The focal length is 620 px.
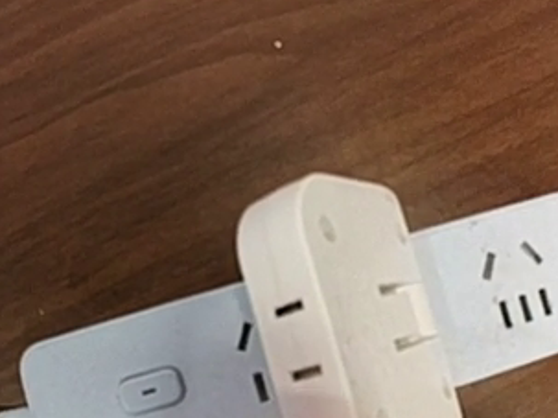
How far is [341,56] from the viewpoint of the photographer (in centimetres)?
21.1

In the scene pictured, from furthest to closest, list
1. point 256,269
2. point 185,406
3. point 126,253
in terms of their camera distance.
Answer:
point 126,253 → point 185,406 → point 256,269

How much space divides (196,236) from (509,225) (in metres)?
0.097

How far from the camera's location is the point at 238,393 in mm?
160

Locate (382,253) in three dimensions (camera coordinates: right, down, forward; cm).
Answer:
(2.3, 1.0, 13.9)

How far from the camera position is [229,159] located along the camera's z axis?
0.670 ft

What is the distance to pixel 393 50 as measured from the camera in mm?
211

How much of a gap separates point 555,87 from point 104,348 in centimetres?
17.4

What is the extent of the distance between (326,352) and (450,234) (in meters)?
0.071

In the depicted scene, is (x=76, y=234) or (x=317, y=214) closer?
(x=317, y=214)

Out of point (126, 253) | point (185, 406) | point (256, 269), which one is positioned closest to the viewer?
point (256, 269)

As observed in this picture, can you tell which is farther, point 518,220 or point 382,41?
point 382,41

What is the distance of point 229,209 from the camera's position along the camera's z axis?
0.200 meters

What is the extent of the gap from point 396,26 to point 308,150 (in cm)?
5.7

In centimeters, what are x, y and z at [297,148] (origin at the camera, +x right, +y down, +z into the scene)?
(0.6, -2.0, 20.4)

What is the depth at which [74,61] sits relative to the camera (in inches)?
8.52

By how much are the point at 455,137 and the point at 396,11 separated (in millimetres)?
51

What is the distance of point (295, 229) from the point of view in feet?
0.383

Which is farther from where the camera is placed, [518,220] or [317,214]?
[518,220]

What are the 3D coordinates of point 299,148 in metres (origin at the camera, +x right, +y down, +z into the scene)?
(0.007, -0.020, 0.204)

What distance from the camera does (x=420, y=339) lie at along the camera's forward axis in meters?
0.142

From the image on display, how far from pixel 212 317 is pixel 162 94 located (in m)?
0.086

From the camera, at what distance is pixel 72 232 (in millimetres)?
201
